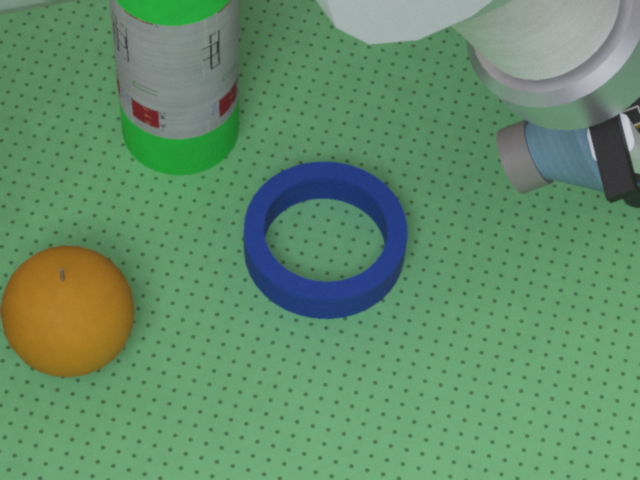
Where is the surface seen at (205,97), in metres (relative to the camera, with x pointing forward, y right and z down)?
(1.112, -0.069, -0.086)

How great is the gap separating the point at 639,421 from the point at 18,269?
0.38 metres

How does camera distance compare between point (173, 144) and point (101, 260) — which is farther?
point (173, 144)

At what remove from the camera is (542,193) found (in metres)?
1.18

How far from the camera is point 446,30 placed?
1.25 meters

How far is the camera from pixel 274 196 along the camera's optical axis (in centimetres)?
113.9

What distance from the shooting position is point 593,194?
117.7 centimetres

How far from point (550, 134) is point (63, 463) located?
1.379 feet

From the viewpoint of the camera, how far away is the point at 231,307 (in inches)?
44.20

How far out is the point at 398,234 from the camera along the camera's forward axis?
44.36 inches

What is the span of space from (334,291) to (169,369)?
0.358 ft

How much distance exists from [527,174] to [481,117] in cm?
42.9

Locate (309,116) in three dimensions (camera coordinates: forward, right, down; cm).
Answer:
(120.2, -0.7, -8.1)

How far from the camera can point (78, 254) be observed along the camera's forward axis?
1.06 meters

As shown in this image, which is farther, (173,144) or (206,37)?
(173,144)

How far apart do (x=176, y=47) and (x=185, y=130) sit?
8.2 centimetres

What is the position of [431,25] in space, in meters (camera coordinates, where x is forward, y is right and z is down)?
(0.583, 0.035, -0.068)

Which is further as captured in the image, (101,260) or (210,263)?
(210,263)

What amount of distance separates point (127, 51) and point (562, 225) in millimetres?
296

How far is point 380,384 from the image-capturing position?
1.10m

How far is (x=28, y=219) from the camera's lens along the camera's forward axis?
3.779ft
